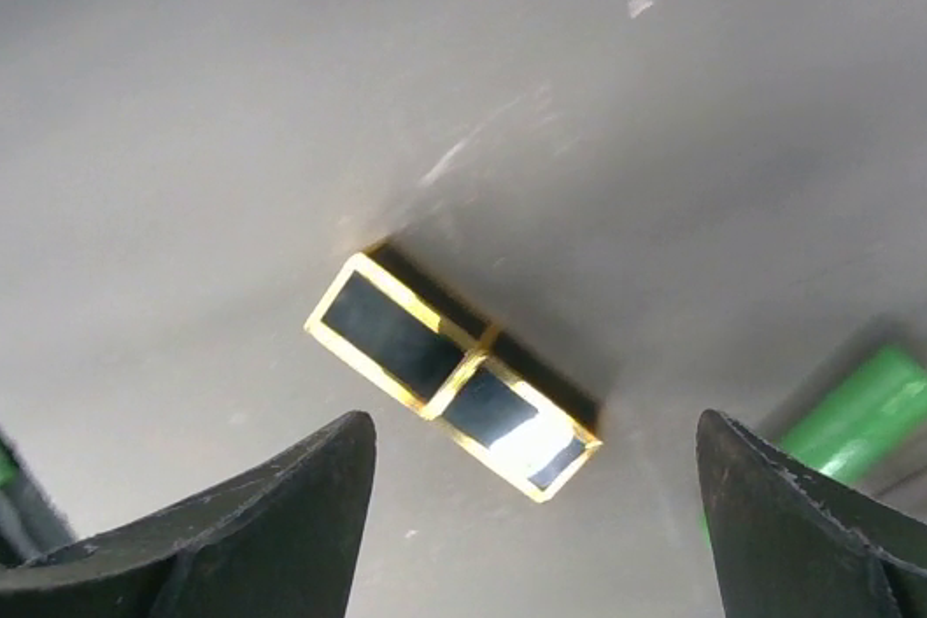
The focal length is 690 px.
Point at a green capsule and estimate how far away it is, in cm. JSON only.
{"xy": [864, 412], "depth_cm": 16.5}
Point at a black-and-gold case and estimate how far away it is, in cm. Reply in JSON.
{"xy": [456, 379], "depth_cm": 16.7}
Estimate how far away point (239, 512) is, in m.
0.090
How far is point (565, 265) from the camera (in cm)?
17.7
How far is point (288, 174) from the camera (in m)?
0.178
